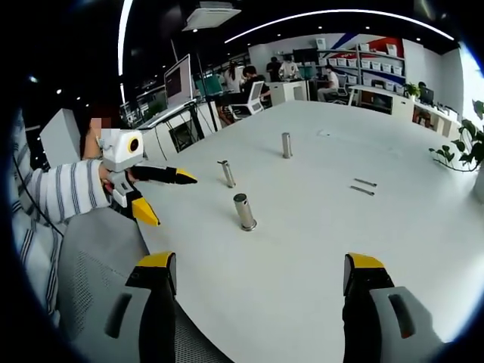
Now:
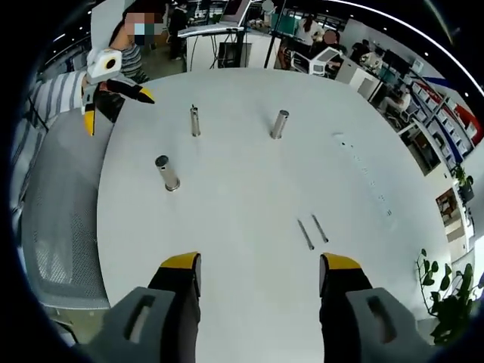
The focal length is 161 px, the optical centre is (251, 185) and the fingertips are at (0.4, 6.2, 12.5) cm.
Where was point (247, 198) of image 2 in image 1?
[311, 196]
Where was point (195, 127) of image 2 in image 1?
[230, 179]
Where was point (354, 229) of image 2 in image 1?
[382, 169]
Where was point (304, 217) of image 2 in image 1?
[352, 183]
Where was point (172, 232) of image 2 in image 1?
[283, 253]
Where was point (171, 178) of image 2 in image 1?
[248, 217]
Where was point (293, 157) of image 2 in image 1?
[311, 160]
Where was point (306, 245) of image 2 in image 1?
[368, 195]
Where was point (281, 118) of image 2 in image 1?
[286, 139]
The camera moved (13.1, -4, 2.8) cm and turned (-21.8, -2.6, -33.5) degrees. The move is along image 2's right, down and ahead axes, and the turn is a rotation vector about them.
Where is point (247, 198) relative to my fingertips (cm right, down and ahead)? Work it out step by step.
Same point in image 1: (311, 196)
Lens distortion: small
With the camera's turn undone = (311, 196) rotated by (21.8, 2.6, 33.5) degrees = (321, 172)
Parallax in x = 321 - 247 = 74 px
Pixels from centre = 321 - 251 = 70 px
Depth = (focal length * move right - pixels from centre * move ahead) / parallax = (161 * 13.1 - 70 * 2.8) / 74 = (2109.1 - 196) / 74 = 1913.1 / 74 = 25.9 cm
Right of the camera = (x - centre x) * depth / focal length = (247 - 251) * 25.9 / 161 = -0.6 cm
Down from the camera = (y - centre y) * depth / focal length = (198 - 185) * 25.9 / 161 = 2.1 cm
Offset = (right, down, depth) - fingertips = (-0.6, 2.1, 25.9) - (0.4, 6.2, 12.5) = (-1.0, -4.1, 13.4) cm
Would the fingertips close on that exact spot? no
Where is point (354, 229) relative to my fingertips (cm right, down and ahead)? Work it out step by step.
Same point in image 1: (382, 169)
Lens distortion: too large to triangulate
Depth: about 25.2 cm
Right of the camera: about 19.4 cm
Down from the camera: about 8.3 cm
Offset = (right, down, depth) - fingertips = (19.4, 8.3, 25.2) - (0.4, 6.2, 12.5) = (19.0, 2.1, 12.7) cm
Would the fingertips close on that exact spot? no
